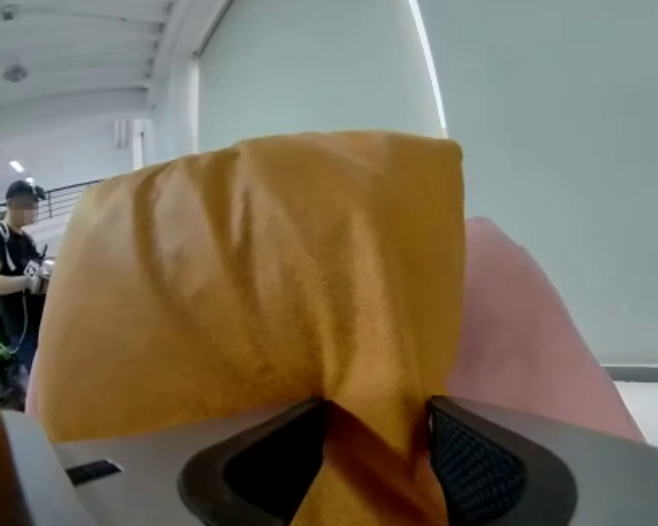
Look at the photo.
Q: So how far away from us is the spot at pixel (503, 84) in this picture, in centimeters?
A: 38.9
Q: Range to the spot at pixel (307, 357), in centimeters?
A: 9.8
Q: Find the depth of the spot at pixel (539, 350). I need it in centimeters.
A: 13.9
Q: The spot at pixel (170, 155) and the spot at pixel (247, 81): which is further from the camera?
A: spot at pixel (170, 155)
Q: depth of the spot at pixel (474, 115)
I need it in centimeters.
A: 45.6
Q: Quick one: depth of the spot at pixel (597, 168), in centimeters?
A: 28.8
Q: distance the spot at pixel (597, 168) and the spot at pixel (503, 84)
I need it in centimeters.
A: 27.9
